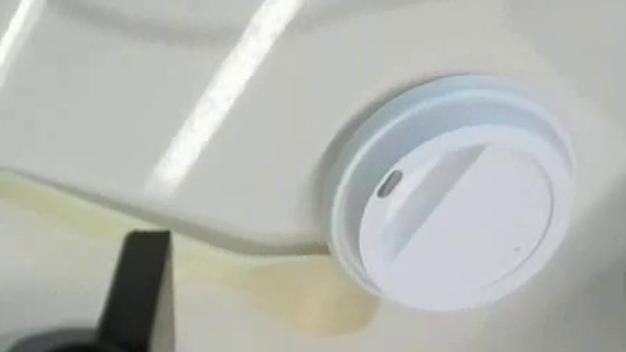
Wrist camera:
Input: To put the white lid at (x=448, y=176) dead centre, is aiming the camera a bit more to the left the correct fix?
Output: No.
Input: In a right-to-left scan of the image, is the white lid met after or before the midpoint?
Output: Before.
